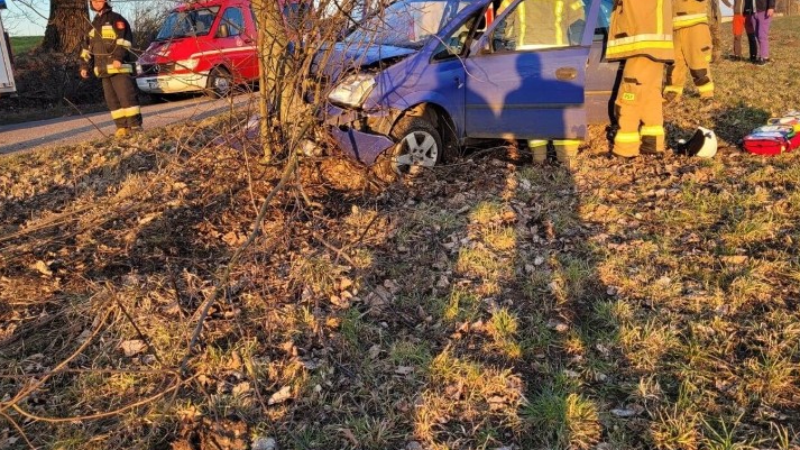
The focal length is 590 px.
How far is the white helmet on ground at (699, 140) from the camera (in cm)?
543.8
